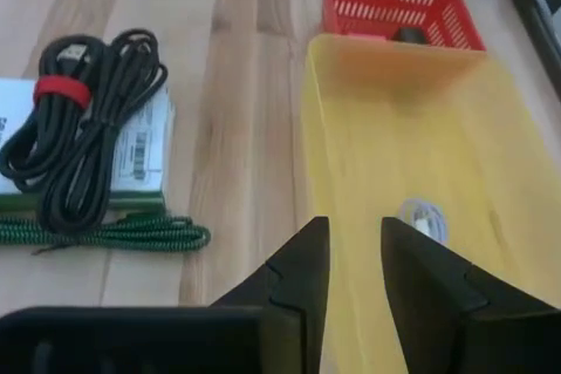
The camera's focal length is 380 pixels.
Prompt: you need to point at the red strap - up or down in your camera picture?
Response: Up.

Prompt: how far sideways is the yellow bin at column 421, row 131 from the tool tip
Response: Right: 8.6 cm.

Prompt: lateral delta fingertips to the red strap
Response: Left: 17.1 cm.

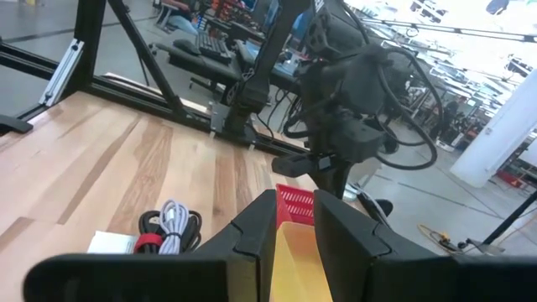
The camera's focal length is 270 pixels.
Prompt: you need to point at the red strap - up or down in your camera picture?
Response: Down.

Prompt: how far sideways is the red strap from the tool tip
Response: Left: 13.6 cm.

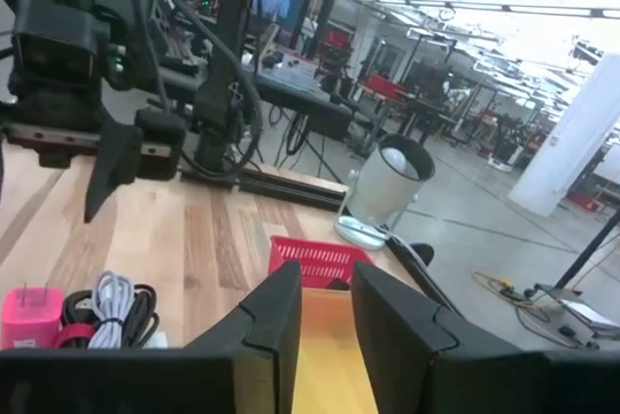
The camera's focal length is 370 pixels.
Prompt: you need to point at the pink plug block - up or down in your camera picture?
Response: Down.

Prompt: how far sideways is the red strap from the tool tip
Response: Left: 16.3 cm.

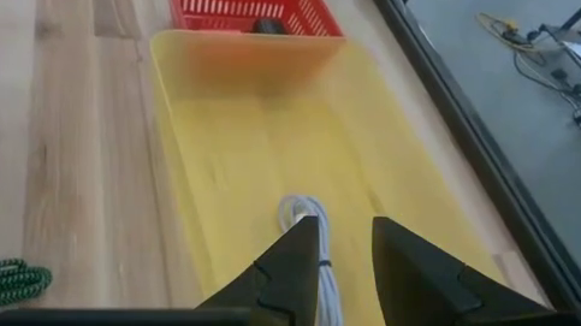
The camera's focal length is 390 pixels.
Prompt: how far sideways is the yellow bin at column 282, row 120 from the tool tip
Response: Left: 3.7 cm.

